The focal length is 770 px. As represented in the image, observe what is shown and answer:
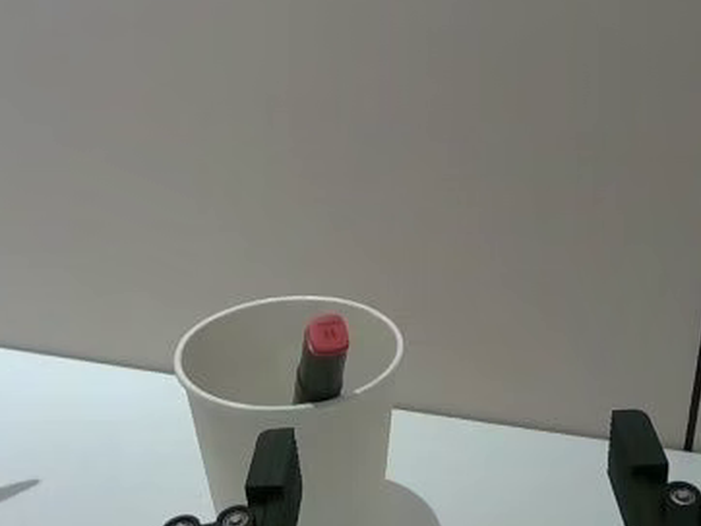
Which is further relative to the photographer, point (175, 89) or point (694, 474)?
point (175, 89)

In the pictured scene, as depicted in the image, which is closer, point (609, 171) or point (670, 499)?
point (670, 499)

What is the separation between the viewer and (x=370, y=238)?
1.398ft

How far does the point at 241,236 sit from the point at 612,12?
24.1 centimetres

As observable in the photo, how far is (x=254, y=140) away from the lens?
42.7cm

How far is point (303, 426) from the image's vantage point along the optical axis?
27.0 centimetres

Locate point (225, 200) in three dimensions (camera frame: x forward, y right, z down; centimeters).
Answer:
(44.9, -7.1, -3.7)

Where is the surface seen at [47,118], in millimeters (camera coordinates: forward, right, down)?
(467, -178, -86)

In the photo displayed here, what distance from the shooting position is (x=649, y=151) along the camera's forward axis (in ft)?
1.162

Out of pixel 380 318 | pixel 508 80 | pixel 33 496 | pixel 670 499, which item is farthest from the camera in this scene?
pixel 33 496

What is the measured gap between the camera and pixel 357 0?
376mm

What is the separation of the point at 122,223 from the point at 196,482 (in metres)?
0.163

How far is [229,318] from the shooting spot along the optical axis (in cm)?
33.3

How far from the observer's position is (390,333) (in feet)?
1.062

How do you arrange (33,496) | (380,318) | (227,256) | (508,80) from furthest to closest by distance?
1. (227,256)
2. (33,496)
3. (508,80)
4. (380,318)

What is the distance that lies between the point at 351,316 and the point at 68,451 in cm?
20.3

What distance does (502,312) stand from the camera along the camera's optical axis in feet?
1.365

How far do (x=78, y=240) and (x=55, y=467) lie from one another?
139mm

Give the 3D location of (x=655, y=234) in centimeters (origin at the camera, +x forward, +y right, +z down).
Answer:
(36.9, 15.3, -1.4)

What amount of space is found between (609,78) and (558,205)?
2.74 inches

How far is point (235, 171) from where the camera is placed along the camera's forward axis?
439 millimetres

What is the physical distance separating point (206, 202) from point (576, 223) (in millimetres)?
212

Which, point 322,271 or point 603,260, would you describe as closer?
point 603,260
